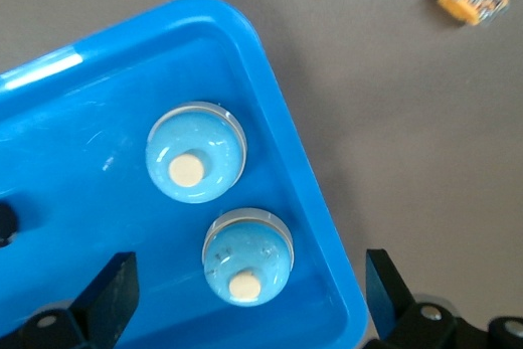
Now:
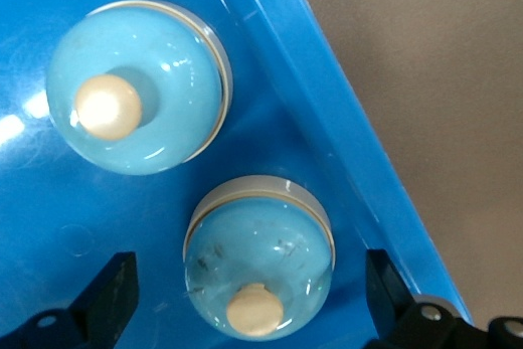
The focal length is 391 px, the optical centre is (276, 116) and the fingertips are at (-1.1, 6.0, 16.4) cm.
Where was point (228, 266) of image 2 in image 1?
[232, 259]
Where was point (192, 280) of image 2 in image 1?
[210, 265]
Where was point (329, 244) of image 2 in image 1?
[290, 254]
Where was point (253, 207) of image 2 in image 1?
[250, 228]
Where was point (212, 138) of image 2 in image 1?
[232, 185]
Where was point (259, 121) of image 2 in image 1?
[259, 176]
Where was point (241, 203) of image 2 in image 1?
[243, 224]
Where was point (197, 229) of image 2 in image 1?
[216, 236]
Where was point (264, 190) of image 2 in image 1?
[256, 218]
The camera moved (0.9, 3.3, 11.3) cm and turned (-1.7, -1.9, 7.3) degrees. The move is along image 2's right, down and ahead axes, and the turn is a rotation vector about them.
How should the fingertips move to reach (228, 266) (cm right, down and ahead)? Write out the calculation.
Match in image 1: (232, 259)
Lens distortion: small
Without the rotation = (232, 259) rotated by (1.7, 1.9, -7.3) degrees = (263, 249)
Parallax in x = 263 - 228 = 35 px
Pixels from centre = 263 - 276 = -13 px
Depth = (focal length · move right - pixels from centre · move ahead) / parallax = (391 · 0.9 - (-13) · 11.3) / 35 = (351.9 - (-146.9)) / 35 = 498.8 / 35 = 14.3 cm
Right of the camera = (x - centre x) · depth / focal length = (228 - 276) · 14.3 / 391 = -1.8 cm
Down from the camera = (y - centre y) · depth / focal length = (266 - 116) · 14.3 / 391 = 5.5 cm
Offset = (right, down, depth) - fingertips = (-1.8, 5.5, 14.3) - (-1.1, 6.0, 16.4) = (-0.7, -0.5, -2.1) cm
Is that point where the fingertips would close? yes
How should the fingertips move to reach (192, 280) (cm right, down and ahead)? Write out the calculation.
Match in image 1: (210, 265)
Lens distortion: small
Without the rotation = (210, 265) rotated by (1.7, 1.9, -7.3) degrees = (242, 258)
Parallax in x = 242 - 192 = 50 px
Pixels from centre = 242 - 276 = -34 px
Depth = (focal length · move right - pixels from centre · move ahead) / parallax = (391 · 0.9 - (-34) · 11.3) / 50 = (351.9 - (-384.2)) / 50 = 736.1 / 50 = 14.7 cm
Right of the camera = (x - centre x) · depth / focal length = (192 - 276) · 14.7 / 391 = -3.2 cm
Down from the camera = (y - centre y) · depth / focal length = (280 - 116) · 14.7 / 391 = 6.2 cm
Offset = (right, down, depth) - fingertips = (-3.2, 6.2, 14.7) - (-1.1, 6.0, 16.4) = (-2.1, 0.2, -1.7) cm
Is that point where the fingertips would close? maybe
